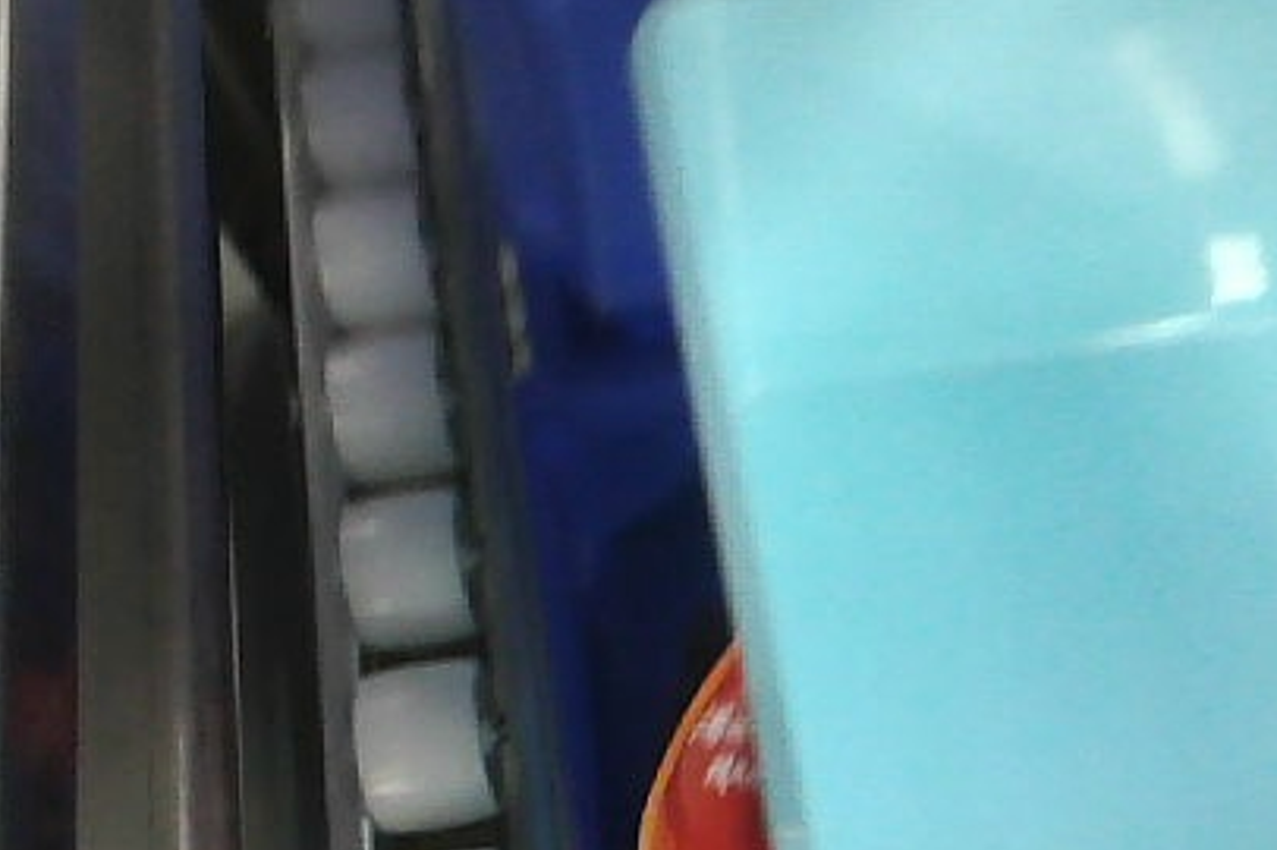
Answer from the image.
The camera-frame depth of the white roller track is 29.3 centimetres.
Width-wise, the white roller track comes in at 2.4 centimetres.
